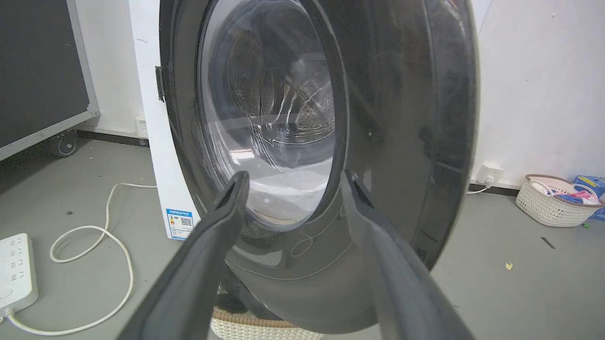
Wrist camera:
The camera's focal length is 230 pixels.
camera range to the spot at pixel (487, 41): 844 millimeters
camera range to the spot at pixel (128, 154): 1070 millimeters
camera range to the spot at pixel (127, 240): 664 millimeters
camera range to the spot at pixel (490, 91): 935 millimeters
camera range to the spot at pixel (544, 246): 866 millimeters
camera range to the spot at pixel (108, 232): 671 millimeters
